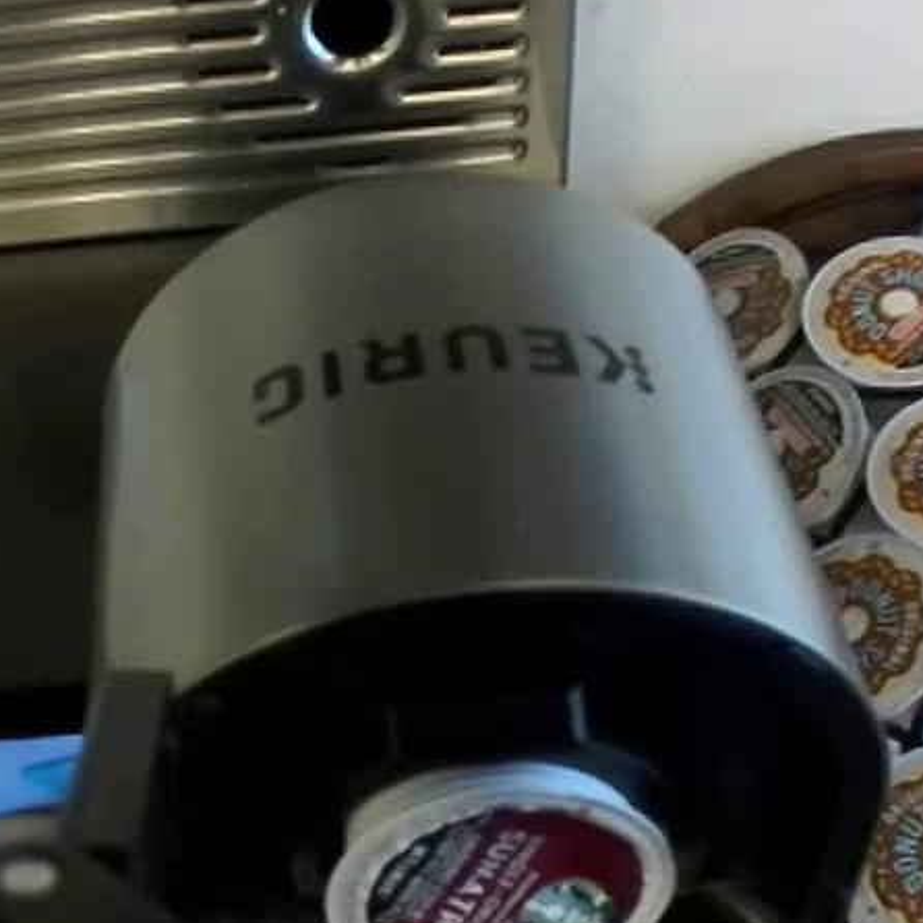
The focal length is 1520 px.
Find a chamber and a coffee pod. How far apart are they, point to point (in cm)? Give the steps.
Chamber: pixel (735, 717), depth ≈ 21.0 cm
Coffee pod: pixel (499, 876), depth ≈ 21.6 cm
Offset across the image ≈ 3.9 cm
Depth offset = 21.6 - 21.0 = 0.6 cm
Total distance = √(offset across the image² + depth offset²) = √(3.9² + 0.6²) = 3.9 cm
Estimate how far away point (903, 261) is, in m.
0.423
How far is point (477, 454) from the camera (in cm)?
19.8
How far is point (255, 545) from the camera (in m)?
0.200
